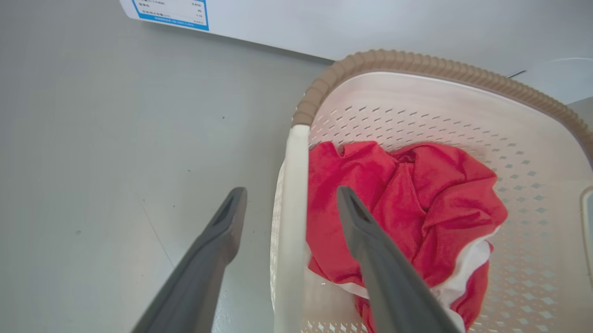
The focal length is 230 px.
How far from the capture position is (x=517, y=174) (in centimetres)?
23.4

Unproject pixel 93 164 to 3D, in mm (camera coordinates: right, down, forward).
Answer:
(-201, 6, 220)

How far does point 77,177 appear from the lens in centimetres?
21.4

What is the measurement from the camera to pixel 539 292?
0.206 m

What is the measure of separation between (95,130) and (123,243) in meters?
0.119

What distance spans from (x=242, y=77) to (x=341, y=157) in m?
0.148

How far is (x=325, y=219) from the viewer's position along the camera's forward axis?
0.226 m

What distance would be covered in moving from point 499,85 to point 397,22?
0.370ft

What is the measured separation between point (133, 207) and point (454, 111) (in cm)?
31.3

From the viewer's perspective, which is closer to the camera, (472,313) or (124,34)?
(472,313)

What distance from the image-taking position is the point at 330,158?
0.237 metres

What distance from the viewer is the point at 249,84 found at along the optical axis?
0.875 feet

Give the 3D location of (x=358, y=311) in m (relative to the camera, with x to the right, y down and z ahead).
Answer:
(0.060, 0.146, 0.213)

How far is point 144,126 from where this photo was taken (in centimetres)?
23.7

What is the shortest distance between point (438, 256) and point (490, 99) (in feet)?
0.453

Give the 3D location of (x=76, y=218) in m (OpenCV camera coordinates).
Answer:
(-0.209, 0.057, 0.207)

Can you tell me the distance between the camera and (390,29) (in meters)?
0.231

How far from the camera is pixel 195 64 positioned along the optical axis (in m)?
0.261

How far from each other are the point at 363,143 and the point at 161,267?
0.235 m
